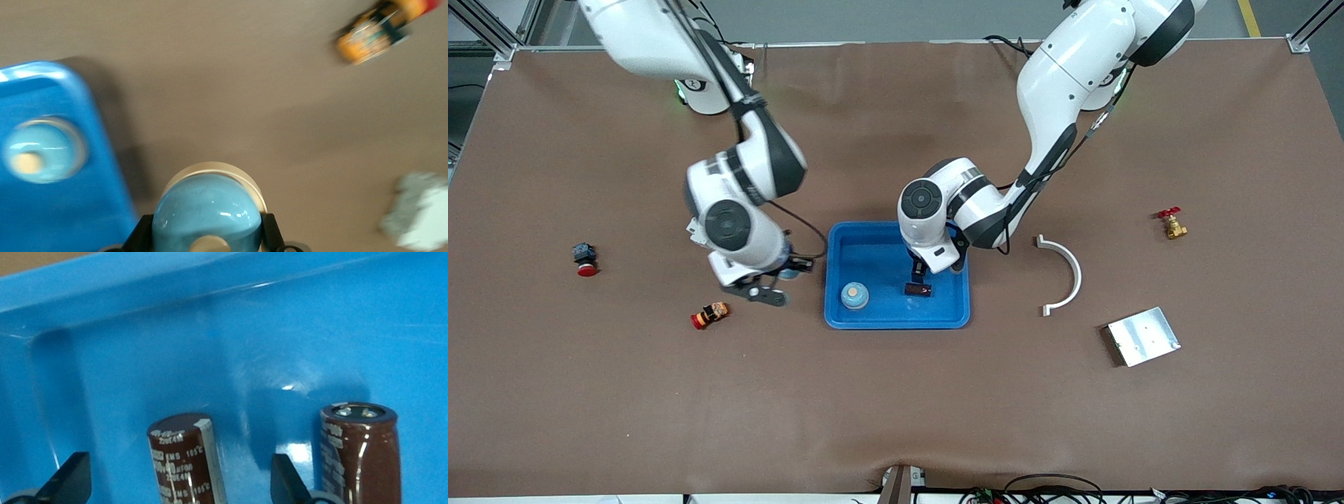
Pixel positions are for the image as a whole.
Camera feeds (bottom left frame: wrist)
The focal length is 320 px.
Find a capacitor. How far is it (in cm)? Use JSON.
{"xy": [185, 475], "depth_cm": 12.9}
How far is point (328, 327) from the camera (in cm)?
14.8
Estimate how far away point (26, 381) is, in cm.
15.6
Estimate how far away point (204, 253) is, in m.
0.120
